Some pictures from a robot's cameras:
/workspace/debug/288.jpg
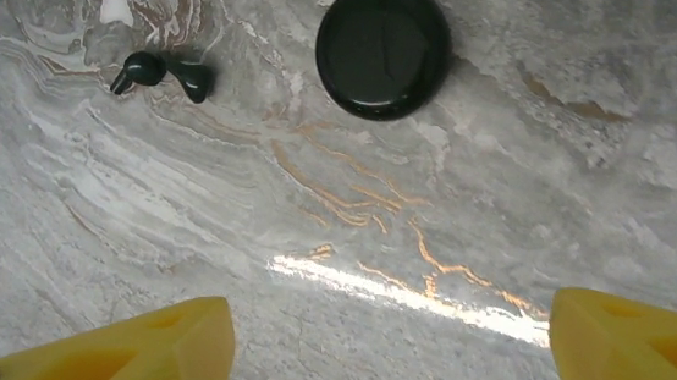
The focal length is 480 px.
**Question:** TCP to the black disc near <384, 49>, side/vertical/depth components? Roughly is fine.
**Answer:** 1 millimeter to the left / 29 millimeters up / 88 millimeters forward

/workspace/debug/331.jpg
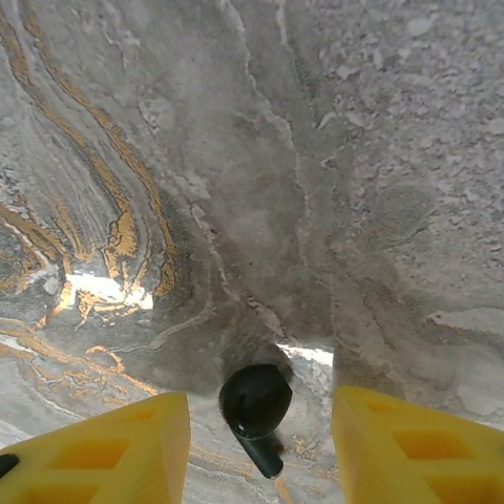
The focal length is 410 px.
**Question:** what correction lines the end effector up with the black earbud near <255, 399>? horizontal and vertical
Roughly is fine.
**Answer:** 1 millimeter to the left / 4 millimeters up

